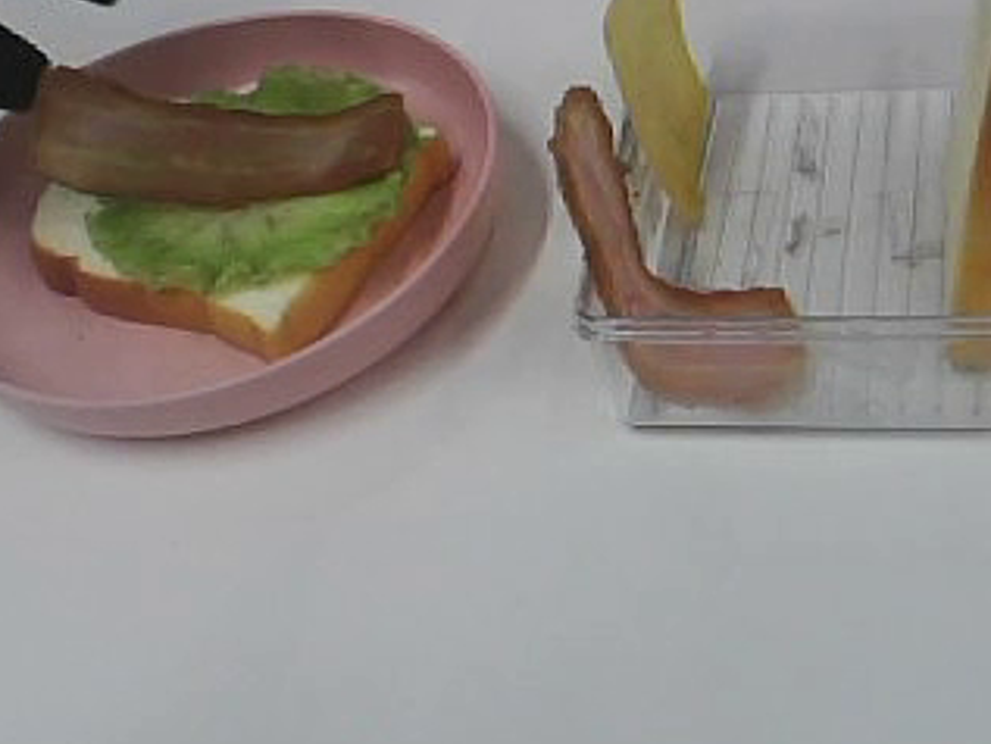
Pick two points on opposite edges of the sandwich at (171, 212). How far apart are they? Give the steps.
Actual span ≈ 13.5 cm
Edge pixels: (35, 212), (420, 212)
Apparent span = 420 − 35 = 385 px
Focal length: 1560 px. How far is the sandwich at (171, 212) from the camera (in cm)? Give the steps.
Distance from the camera = focal length × actual span / apparent span = 1560 × 13.5 / 385 = 54.7 cm
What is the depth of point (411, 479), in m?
0.483
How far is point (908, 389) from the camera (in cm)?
45.8
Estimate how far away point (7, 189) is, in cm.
58.1
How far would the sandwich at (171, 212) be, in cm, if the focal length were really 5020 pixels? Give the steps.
Distance from the camera = focal length × actual span / apparent span = 5020 × 13.5 / 385 = 176.0 cm
